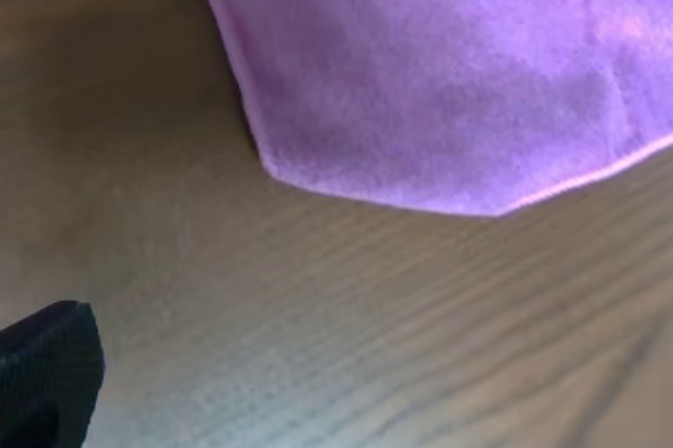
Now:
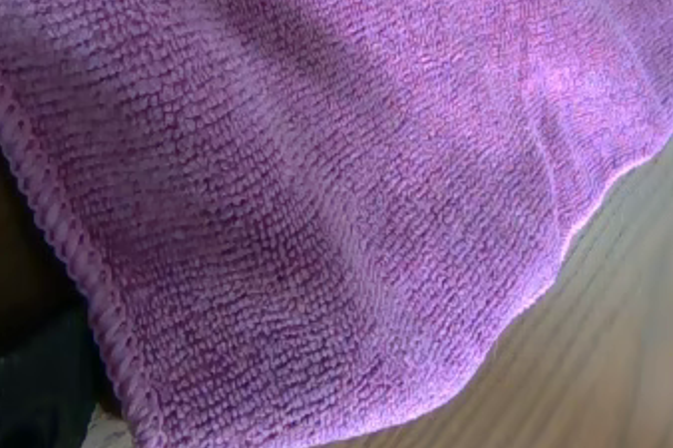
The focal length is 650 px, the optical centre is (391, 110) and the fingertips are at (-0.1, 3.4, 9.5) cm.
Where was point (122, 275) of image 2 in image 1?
[261, 89]
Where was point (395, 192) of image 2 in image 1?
[450, 82]
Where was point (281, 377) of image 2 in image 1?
[336, 149]
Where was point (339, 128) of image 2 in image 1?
[411, 41]
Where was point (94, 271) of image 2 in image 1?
[248, 84]
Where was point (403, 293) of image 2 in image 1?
[438, 132]
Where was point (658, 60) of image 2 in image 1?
out of view
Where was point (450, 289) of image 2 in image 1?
[478, 138]
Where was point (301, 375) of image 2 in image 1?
[347, 150]
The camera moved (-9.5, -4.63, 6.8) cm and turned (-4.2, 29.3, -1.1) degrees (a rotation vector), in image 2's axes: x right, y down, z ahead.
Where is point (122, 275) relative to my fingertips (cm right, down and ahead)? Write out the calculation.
Match in image 1: (261, 89)
Lens distortion: small
Without the rotation = (261, 89) rotated by (4.2, -29.3, 1.1) degrees = (-168, 20)
Parallax in x = -168 - 122 = -290 px
Pixels from centre = -168 - 391 = -559 px
Depth = (focal length * move right - pixels from centre * move ahead) / parallax = (650 * (-9.5) - (-559) * 6.8) / (-290) = (-6175 - (-3801.2)) / (-290) = -2373.8 / (-290) = 8.2 cm
Right of the camera = (x - centre x) * depth / focal length = (122 - 391) * 8.2 / 650 = -3.4 cm
Down from the camera = (y - centre y) * depth / focal length = (275 - 110) * 8.2 / 650 = 2.1 cm
From the fingertips = (right, down, depth) - fingertips = (-3.4, 2.1, 8.2) - (-0.1, 3.4, 9.5) = (-3.3, -1.3, -1.3) cm
Between the fingers? maybe
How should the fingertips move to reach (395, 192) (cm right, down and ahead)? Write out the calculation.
Match in image 1: (450, 82)
Lens distortion: small
Without the rotation = (450, 82) rotated by (4.2, -29.3, 1.1) degrees = (100, 26)
Parallax in x = 100 - 395 = -295 px
Pixels from centre = 100 - 391 = -291 px
Depth = (focal length * move right - pixels from centre * move ahead) / parallax = (650 * (-9.5) - (-291) * 6.8) / (-295) = (-6175 - (-1978.8)) / (-295) = -4196.2 / (-295) = 14.2 cm
Right of the camera = (x - centre x) * depth / focal length = (395 - 391) * 14.2 / 650 = 0.1 cm
Down from the camera = (y - centre y) * depth / focal length = (192 - 110) * 14.2 / 650 = 1.8 cm
From the fingertips = (right, down, depth) - fingertips = (0.1, 1.8, 14.2) - (-0.1, 3.4, 9.5) = (0.2, -1.6, 4.7) cm
Between the fingers? no
